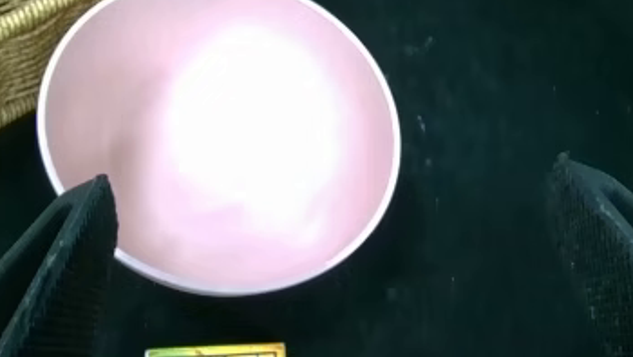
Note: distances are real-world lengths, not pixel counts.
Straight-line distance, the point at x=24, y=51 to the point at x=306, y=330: 181 millimeters.
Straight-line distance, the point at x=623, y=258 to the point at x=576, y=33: 372 millimeters.
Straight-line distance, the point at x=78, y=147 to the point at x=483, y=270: 216 millimeters.
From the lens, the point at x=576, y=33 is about 423 millimeters away.
